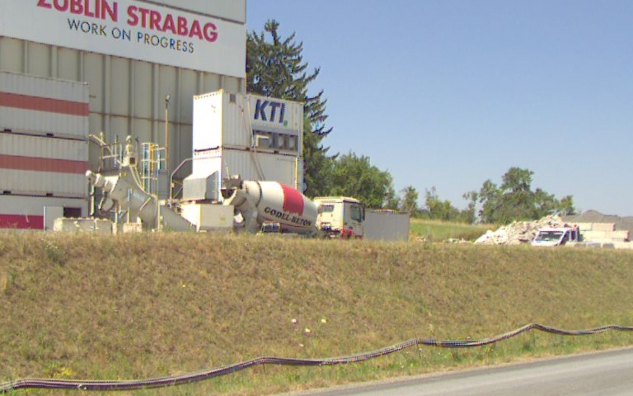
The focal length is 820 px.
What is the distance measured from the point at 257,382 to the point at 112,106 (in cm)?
3387

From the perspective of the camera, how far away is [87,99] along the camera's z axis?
41434 millimetres

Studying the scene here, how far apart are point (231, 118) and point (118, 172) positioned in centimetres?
739

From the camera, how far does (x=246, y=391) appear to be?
10516 millimetres

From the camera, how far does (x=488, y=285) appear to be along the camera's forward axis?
23902mm

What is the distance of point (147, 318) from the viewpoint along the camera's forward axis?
14.1 m

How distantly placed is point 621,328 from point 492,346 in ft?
29.0

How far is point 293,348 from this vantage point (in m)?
15.1

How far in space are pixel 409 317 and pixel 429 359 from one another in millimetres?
4818

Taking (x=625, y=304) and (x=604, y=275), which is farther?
(x=604, y=275)

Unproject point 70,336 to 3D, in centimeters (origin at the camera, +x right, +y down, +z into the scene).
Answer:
(-392, 210, 1251)

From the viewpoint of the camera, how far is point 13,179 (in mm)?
34430

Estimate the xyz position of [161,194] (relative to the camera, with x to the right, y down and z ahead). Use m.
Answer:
(-7.67, -0.23, 40.03)

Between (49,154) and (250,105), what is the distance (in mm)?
12205

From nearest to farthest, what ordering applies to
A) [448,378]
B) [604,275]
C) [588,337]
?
1. [448,378]
2. [588,337]
3. [604,275]

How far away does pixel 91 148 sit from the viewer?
41.5 metres

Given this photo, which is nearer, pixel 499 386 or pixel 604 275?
pixel 499 386

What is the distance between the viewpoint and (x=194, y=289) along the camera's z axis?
51.8 feet

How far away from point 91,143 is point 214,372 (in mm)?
32469

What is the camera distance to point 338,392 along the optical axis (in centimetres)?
1026

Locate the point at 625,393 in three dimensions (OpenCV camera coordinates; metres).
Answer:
(3.73, 2.34, 10.70)

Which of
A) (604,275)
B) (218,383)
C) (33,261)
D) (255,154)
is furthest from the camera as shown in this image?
(255,154)

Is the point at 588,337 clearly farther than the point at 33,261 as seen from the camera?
Yes
